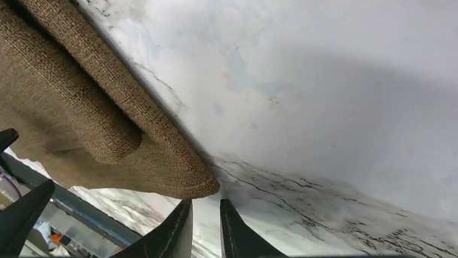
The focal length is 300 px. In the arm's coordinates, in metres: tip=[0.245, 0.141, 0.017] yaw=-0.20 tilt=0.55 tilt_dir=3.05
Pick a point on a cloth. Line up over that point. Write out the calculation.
Cloth: at (51, 82)
Where the gripper would land: (212, 197)
Offset right in the image ≈ -0.052 m
Offset up in the image ≈ 0.066 m
Image right, in the arm's axes = (cos(yaw), sin(yaw)) = (cos(-0.20), sin(-0.20)) = (0.980, -0.199)
Image up, in the arm's axes = (-sin(yaw), cos(yaw)) = (0.199, 0.980)
Move = offset right * image right + offset up * image up = -0.052 * (0.980, -0.199) + 0.066 * (0.199, 0.980) = (-0.038, 0.075) m
New position = tip + move = (0.245, 0.141) + (-0.038, 0.075) = (0.207, 0.216) m
Length of the move = sqrt((-0.038)^2 + 0.075^2) = 0.084 m
Lined up to begin with (within 0.02 m)? 0.084 >= 0.02, so no
